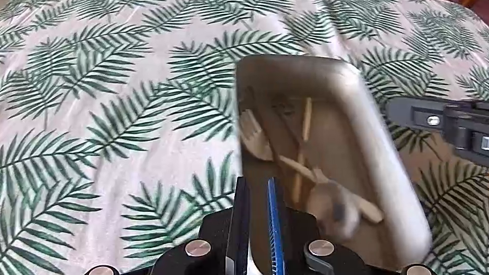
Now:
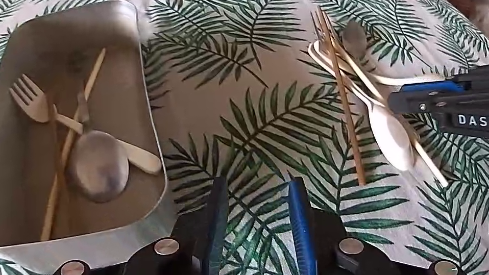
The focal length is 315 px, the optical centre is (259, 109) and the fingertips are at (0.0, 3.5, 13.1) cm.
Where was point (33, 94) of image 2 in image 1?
[254, 130]
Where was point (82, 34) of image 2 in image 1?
[296, 81]
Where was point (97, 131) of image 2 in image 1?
[329, 179]
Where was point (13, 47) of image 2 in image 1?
[236, 80]
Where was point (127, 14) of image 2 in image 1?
[347, 76]
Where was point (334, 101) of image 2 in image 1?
[483, 180]
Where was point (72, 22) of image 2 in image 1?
[291, 68]
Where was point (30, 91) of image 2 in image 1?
[252, 126]
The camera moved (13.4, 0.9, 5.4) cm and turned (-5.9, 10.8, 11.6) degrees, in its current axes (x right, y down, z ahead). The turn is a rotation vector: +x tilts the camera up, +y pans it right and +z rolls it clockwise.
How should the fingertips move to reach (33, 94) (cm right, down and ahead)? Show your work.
Match in image 1: (254, 130)
Lens distortion: too large to triangulate
Depth by eye: about 21.1 cm
Right of the camera: about -18.7 cm
Down from the camera: about -1.2 cm
From the fingertips = (right, down, depth) - fingertips = (-18.7, -1.2, 21.1) - (0.0, 3.5, 13.1) = (-18.7, -4.7, 8.0) cm
Between the fingers? no
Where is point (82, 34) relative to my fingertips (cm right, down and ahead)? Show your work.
Match in image 1: (296, 81)
Lens distortion: too large to triangulate
Depth by eye: about 25.3 cm
Right of the camera: about -16.4 cm
Down from the camera: about -6.9 cm
From the fingertips = (right, down, depth) - fingertips = (-16.4, -6.9, 25.3) - (0.0, 3.5, 13.1) = (-16.4, -10.4, 12.2) cm
Between the fingers? no
